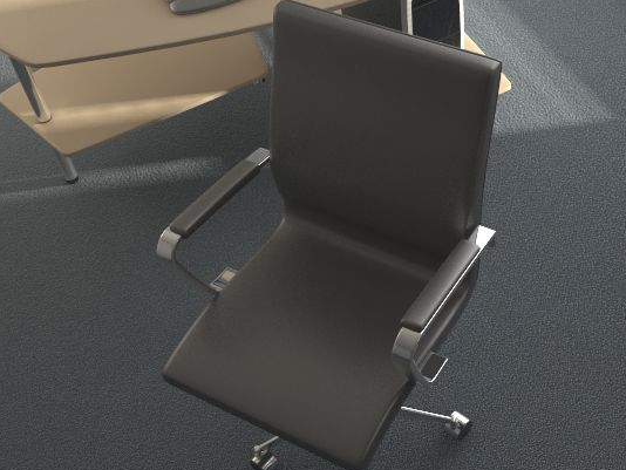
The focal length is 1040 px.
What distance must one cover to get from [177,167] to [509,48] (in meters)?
1.17

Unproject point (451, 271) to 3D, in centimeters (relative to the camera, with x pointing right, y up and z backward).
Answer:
(27, -7, -201)

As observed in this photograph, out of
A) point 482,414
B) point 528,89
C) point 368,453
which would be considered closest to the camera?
point 368,453

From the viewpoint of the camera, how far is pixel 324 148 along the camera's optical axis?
2.20 metres

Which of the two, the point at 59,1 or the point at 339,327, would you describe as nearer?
the point at 339,327

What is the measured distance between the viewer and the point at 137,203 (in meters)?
3.24

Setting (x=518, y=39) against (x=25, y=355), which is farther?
(x=518, y=39)

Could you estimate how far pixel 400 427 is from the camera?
2.65 metres

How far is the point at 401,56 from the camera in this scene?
1.99m

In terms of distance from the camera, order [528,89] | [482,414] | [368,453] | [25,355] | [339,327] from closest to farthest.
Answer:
1. [368,453]
2. [339,327]
3. [482,414]
4. [25,355]
5. [528,89]

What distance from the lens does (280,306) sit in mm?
2271

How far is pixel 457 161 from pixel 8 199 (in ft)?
5.86

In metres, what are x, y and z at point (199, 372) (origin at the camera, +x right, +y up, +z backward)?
(-0.24, -0.29, -2.19)

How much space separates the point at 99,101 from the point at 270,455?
1.22 meters

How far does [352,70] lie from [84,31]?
0.88 m

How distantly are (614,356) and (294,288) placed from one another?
931mm

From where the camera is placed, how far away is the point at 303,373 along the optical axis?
84.4 inches

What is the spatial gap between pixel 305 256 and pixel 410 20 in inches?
34.9

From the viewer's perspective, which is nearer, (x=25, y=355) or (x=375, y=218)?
(x=375, y=218)

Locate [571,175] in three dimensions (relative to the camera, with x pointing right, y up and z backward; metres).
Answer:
(0.77, 0.18, -3.09)

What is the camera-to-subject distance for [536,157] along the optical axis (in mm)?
3153

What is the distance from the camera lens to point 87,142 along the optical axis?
119 inches

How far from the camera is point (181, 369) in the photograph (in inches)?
86.5
